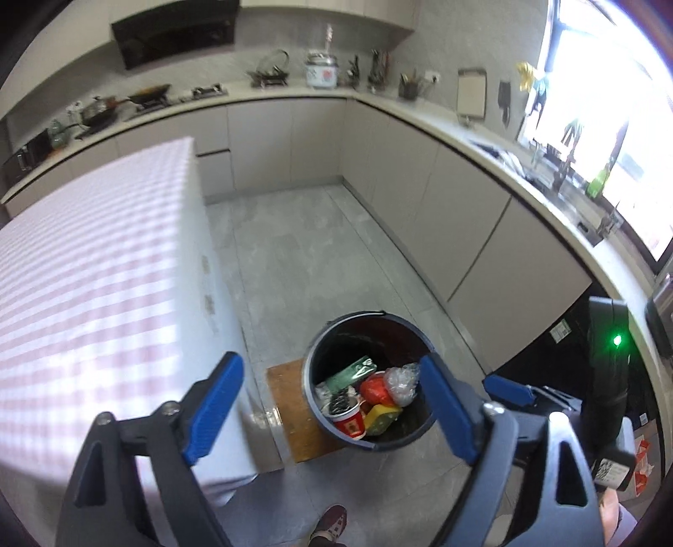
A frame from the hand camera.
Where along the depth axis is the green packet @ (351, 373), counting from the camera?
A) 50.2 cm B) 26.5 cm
A
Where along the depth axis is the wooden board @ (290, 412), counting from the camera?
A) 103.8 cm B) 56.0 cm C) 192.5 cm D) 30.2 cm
B
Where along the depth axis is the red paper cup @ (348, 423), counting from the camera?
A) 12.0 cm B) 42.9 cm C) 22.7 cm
B
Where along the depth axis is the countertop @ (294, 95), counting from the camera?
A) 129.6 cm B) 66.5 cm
A
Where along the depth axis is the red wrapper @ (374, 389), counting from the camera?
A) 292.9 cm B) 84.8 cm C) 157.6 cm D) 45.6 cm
D
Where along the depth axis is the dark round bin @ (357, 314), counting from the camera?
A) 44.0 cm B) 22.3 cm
A
